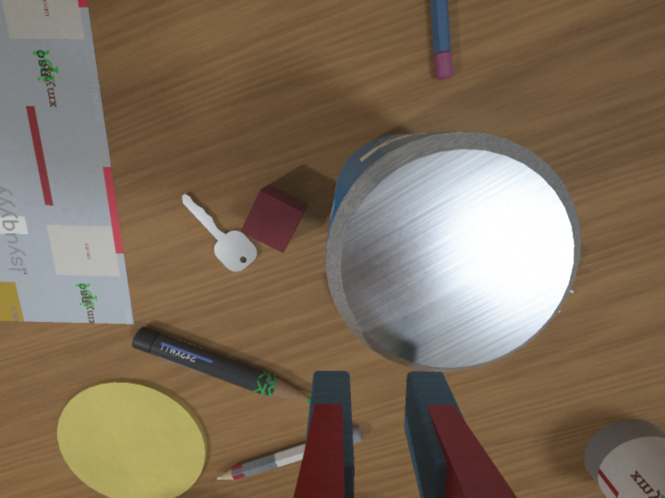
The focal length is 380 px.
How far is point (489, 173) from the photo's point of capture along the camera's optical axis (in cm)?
9.0

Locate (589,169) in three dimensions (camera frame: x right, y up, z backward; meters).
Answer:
(0.139, 0.043, -0.207)

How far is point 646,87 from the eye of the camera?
19.5 cm

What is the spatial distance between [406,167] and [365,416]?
210mm

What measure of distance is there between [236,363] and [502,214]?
0.635ft

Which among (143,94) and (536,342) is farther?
(536,342)

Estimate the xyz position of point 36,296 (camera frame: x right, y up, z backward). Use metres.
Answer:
(-0.183, -0.029, -0.237)

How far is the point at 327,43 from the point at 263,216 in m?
0.093

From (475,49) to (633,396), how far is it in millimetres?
234

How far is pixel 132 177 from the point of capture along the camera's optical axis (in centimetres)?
21.5

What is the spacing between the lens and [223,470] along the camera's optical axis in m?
0.271

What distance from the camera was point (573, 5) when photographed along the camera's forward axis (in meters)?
0.186

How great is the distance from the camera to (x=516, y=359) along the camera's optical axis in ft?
0.789

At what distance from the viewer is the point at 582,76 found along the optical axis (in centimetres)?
19.5

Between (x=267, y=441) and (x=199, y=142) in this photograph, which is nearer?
(x=199, y=142)

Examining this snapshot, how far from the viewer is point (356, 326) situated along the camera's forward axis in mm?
104

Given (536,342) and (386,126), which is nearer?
(386,126)

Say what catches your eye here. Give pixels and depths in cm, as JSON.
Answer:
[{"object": "pencil", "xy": [274, 460], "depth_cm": 25.7}, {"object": "marker", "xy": [214, 365], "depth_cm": 23.3}, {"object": "coaster", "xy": [132, 440], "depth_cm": 26.1}, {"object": "key", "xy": [226, 242], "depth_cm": 22.1}, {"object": "block", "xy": [274, 218], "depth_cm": 19.4}, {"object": "can", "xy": [450, 248], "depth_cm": 9.6}]
